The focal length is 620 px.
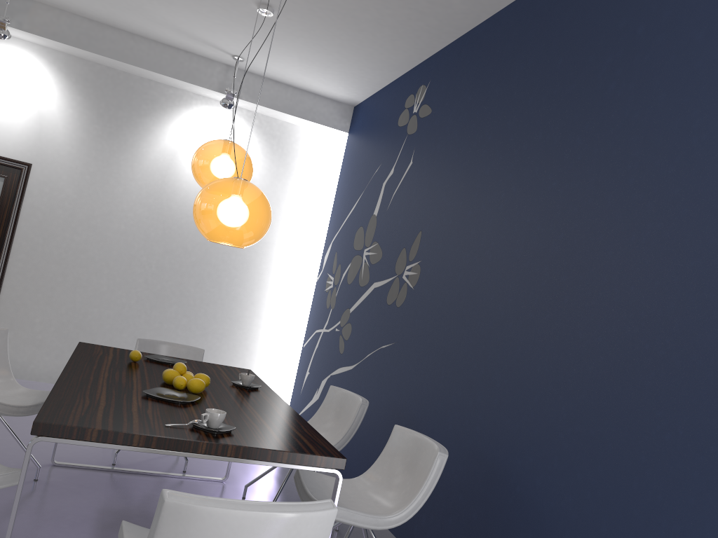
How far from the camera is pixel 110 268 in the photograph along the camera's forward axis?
247 inches

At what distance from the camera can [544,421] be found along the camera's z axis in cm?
287

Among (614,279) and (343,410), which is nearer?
(614,279)

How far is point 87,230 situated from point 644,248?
534cm

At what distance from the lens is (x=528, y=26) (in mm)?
3768

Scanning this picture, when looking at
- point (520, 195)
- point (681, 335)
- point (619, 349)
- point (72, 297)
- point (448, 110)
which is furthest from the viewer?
point (72, 297)

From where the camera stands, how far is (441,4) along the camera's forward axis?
424 centimetres

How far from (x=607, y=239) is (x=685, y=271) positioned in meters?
0.46

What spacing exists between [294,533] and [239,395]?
1661mm

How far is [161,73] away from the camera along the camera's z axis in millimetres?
6131

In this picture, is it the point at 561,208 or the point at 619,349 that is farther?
the point at 561,208

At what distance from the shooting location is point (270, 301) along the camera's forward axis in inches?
270

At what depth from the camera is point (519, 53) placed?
3.80 m

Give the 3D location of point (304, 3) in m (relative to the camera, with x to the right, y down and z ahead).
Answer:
(-0.41, -1.99, 4.64)

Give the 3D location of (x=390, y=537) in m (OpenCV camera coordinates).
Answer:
(0.20, 1.68, 3.89)

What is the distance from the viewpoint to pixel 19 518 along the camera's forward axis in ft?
10.1

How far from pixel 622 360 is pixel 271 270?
480cm

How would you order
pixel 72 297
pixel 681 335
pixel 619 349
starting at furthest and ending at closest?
pixel 72 297, pixel 619 349, pixel 681 335

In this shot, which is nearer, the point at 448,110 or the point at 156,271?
the point at 448,110

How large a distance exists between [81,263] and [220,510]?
5225 mm

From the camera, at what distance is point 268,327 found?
686 cm

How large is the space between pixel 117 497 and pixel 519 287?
2587mm

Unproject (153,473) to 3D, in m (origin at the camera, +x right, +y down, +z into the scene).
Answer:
(-1.36, 1.35, 4.10)
